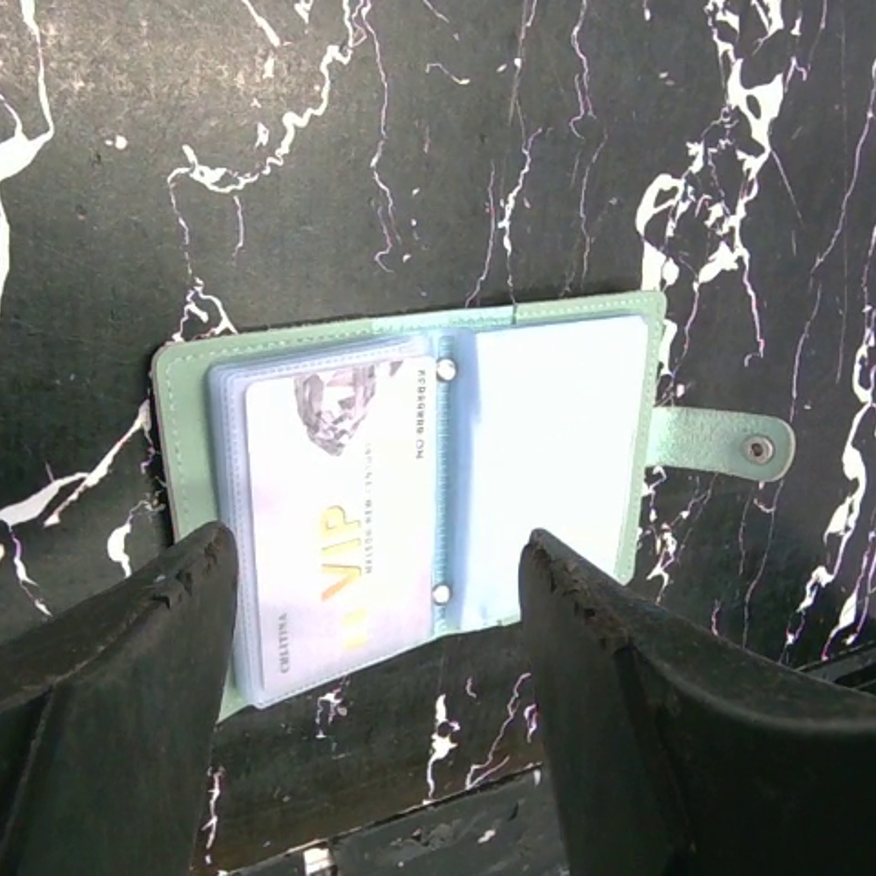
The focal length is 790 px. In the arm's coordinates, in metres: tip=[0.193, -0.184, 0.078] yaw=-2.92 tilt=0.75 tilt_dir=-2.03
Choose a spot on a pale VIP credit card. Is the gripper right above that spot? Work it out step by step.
Pale VIP credit card: pixel (340, 424)
Spot straight below the gripper: (273, 463)
Offset right in the picture ≈ 0.018 m
Offset up in the picture ≈ 0.007 m
Picture right, in the arm's axes = (cos(yaw), sin(yaw)) = (cos(-2.92), sin(-2.92)) = (-0.976, -0.220)
Picture up, in the arm's axes = (-sin(yaw), cos(yaw)) = (0.220, -0.976)
Move = offset right × picture right + offset up × picture up = 0.018 × (-0.976, -0.220) + 0.007 × (0.220, -0.976) = (-0.016, -0.011) m
Goal = tip + move = (0.193, -0.184) + (-0.016, -0.011) = (0.177, -0.195) m
Distance to move = √((-0.016)² + (-0.011)²) = 0.019 m
Lined up (within 0.02 m)? 0.019 < 0.02, so yes
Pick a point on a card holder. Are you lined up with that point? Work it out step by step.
Card holder: pixel (548, 427)
Spot straight below the gripper: (273, 463)
Offset right in the picture ≈ 0.087 m
Offset up in the picture ≈ -0.004 m
Picture right, in the arm's axes = (cos(yaw), sin(yaw)) = (cos(-2.92), sin(-2.92)) = (-0.976, -0.220)
Picture up, in the arm's axes = (-sin(yaw), cos(yaw)) = (0.220, -0.976)
Move = offset right × picture right + offset up × picture up = 0.087 × (-0.976, -0.220) + (-0.004) × (0.220, -0.976) = (-0.086, -0.015) m
Goal = tip + move = (0.193, -0.184) + (-0.086, -0.015) = (0.107, -0.199) m
Distance to move = √((-0.086)² + (-0.015)²) = 0.087 m
Lined up (within 0.02 m)? 0.087 ≥ 0.02, so no
